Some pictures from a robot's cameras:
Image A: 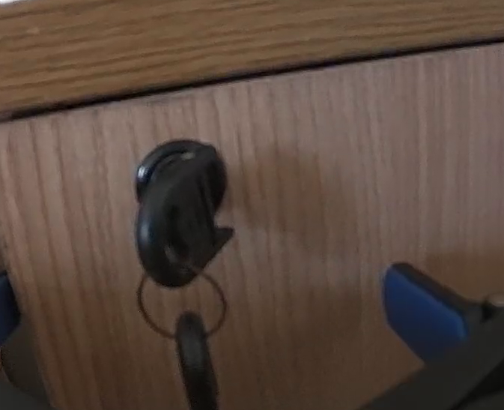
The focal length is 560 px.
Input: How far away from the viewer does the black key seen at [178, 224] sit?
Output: 11.6 centimetres
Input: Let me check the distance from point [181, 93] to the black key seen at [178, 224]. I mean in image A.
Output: 3.4 centimetres
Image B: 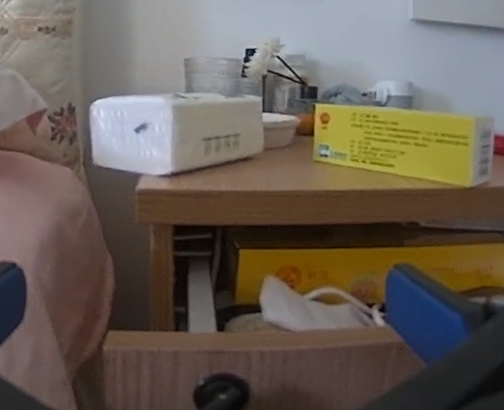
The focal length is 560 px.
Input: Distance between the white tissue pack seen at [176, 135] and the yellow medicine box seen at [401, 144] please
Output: 18.2 centimetres
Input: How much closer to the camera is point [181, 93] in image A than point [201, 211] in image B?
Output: 25.6 centimetres
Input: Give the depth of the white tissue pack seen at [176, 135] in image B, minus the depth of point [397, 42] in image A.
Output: 26.8 centimetres
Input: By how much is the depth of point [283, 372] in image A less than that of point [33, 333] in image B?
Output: 19.3 centimetres
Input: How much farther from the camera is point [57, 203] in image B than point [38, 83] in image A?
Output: 41.0 centimetres
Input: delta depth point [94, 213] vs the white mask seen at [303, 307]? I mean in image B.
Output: 21.4 centimetres
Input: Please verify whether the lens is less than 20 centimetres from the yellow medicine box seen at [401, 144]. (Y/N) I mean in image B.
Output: N
